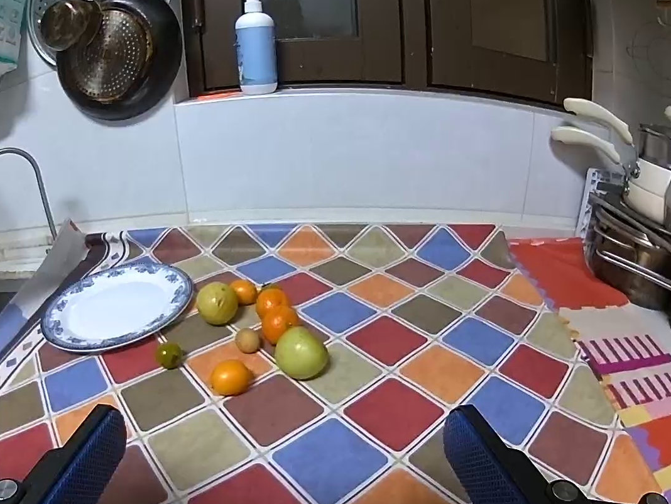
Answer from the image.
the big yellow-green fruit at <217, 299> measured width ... 48 millimeters
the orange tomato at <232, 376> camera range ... 350 millimeters
